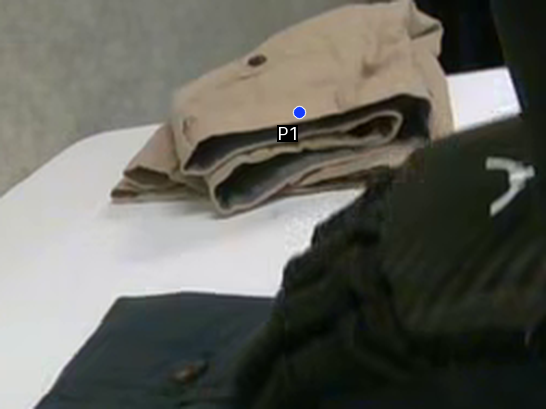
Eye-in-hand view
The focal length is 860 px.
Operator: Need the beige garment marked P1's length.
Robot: around 24.6 cm
